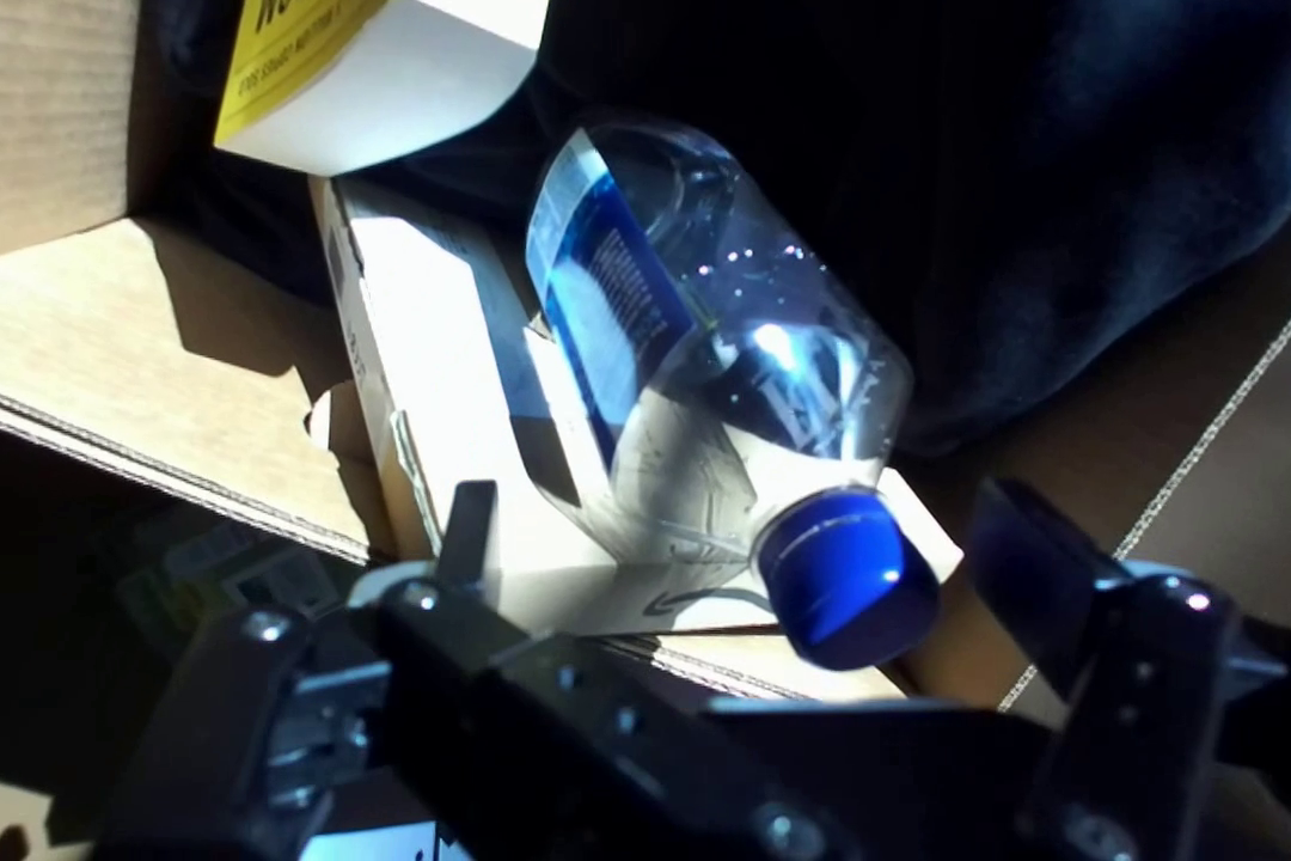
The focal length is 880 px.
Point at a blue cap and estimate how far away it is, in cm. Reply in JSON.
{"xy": [852, 587], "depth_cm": 15.8}
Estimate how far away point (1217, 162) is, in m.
0.189
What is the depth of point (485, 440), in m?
0.225
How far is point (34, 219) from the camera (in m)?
0.274
